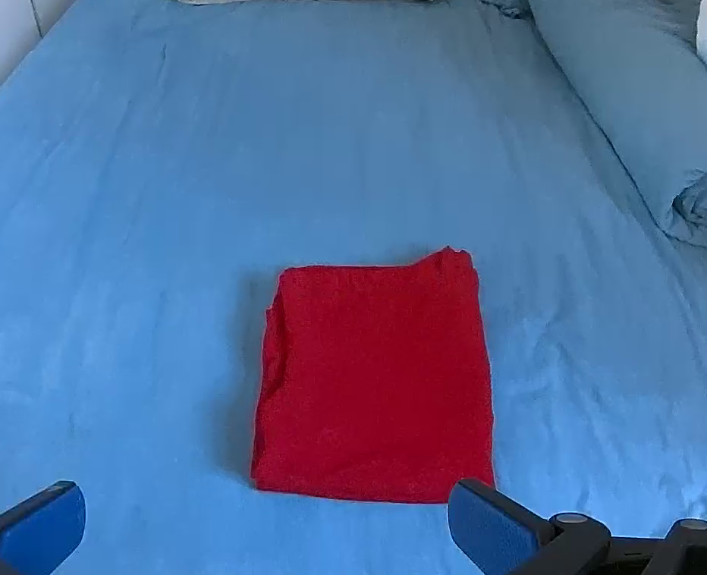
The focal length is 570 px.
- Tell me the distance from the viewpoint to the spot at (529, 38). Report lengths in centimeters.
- 117.2 centimeters.
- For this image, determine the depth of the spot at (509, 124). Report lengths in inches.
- I'd say 35.9 inches.
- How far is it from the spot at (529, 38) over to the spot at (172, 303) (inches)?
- Straight line: 40.6 inches.
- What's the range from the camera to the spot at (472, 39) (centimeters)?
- The camera is 112.5 centimeters from the spot at (472, 39).
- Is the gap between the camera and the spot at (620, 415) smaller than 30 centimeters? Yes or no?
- no
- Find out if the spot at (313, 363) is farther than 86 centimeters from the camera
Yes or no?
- no
